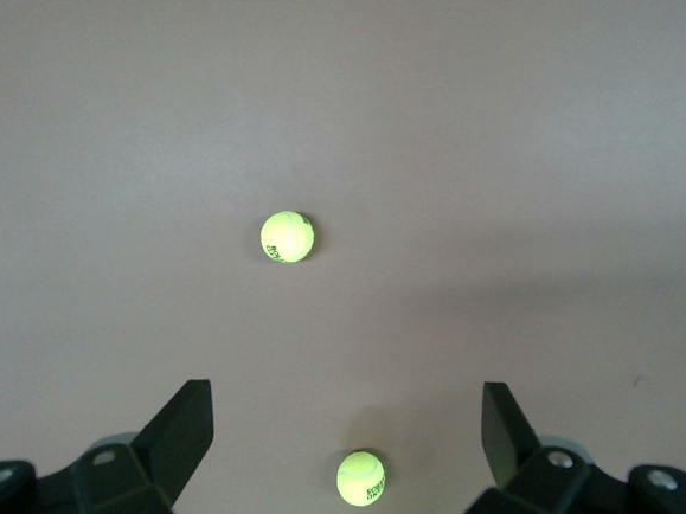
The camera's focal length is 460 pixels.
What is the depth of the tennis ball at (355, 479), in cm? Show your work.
Actual size ≈ 6.5 cm
Endpoints: (337, 479), (384, 479)
Size in pixels = 384 − 337 = 47 px
Depth = focal length × actual size / size in pixels = 460 × 6.5 / 47 = 63.6 cm
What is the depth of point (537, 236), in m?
0.647
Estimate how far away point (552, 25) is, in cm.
61.8
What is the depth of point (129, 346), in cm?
65.5
